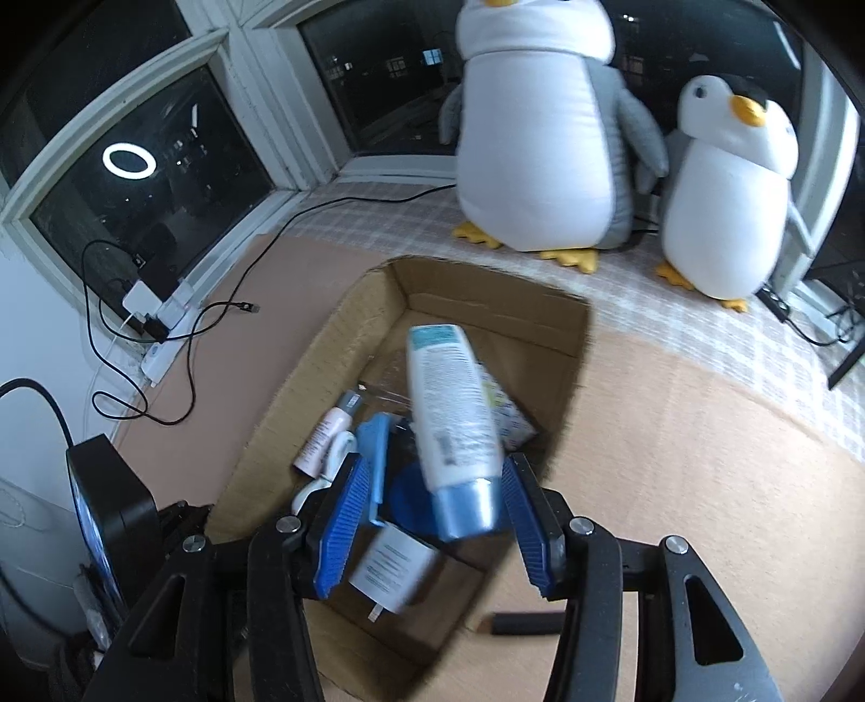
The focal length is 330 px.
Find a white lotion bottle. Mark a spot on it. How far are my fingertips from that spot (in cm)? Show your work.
Where the fingertips would meet: at (436, 466), depth ≈ 12.9 cm
White lotion bottle: at (454, 425), depth ≈ 18.6 cm
Ahead = object depth - fingertip depth = 18.6 - 12.9 = 5.7 cm
Right of the fingertips ≈ 1.1 cm
Down from the fingertips ≈ -0.8 cm
Total distance = sqrt(ahead^2 + right^2 + down^2) = sqrt(5.7^2 + 1.1^2 + (-0.8)^2) = 5.9 cm
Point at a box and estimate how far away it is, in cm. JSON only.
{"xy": [527, 330], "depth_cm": 24.1}
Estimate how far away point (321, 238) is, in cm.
40.9
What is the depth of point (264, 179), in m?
0.477
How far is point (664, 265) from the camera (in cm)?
25.5
